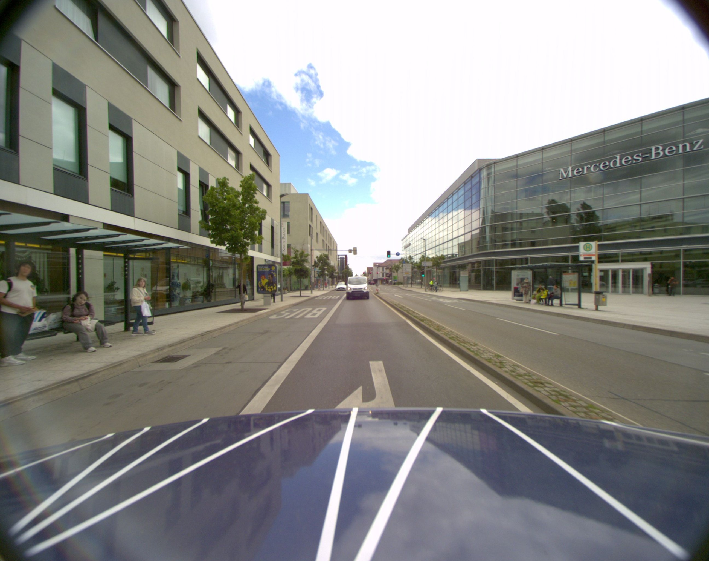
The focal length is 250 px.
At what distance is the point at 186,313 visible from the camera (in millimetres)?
12368

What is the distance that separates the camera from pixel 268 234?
76.5 feet

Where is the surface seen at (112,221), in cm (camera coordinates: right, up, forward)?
(-836, 211, 853)

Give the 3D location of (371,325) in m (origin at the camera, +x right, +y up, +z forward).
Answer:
(0.54, -1.45, 8.70)

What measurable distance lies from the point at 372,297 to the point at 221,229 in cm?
1188

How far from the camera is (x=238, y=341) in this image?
718cm

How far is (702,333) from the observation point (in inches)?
259

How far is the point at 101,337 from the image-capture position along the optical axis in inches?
217

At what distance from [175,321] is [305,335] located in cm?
588

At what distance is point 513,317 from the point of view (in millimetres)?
10034

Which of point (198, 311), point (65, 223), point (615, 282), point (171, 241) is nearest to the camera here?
point (65, 223)

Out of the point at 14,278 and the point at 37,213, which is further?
the point at 37,213

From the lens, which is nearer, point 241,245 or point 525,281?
point 241,245

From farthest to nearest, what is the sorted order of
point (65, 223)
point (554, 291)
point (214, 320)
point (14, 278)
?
point (554, 291)
point (214, 320)
point (65, 223)
point (14, 278)

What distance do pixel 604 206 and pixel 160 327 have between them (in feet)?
119

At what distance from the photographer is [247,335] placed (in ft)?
26.3

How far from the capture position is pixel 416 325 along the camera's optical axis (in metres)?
8.38

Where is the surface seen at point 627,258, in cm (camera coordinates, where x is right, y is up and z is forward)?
(2601, 231, 2381)

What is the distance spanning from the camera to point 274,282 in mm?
15514

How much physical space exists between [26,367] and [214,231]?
25.5 ft

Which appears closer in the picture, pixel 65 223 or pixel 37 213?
pixel 37 213

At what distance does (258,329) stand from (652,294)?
94.1 feet

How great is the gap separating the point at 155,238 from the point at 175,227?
1.18m
